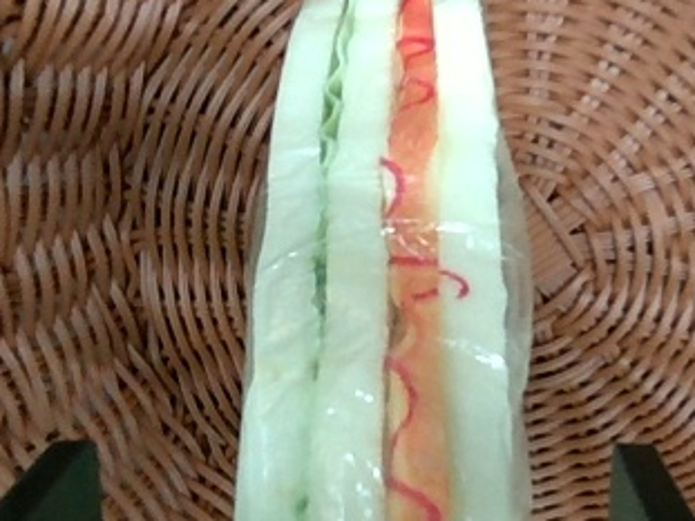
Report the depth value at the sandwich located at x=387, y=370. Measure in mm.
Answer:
approx. 158 mm
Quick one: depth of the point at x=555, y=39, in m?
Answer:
approx. 0.230 m
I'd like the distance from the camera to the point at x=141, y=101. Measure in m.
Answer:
approx. 0.245 m
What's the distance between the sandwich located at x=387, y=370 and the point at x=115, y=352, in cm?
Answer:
approx. 12.6 cm
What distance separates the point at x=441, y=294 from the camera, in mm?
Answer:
approx. 164 mm
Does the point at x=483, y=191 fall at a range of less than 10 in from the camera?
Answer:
yes
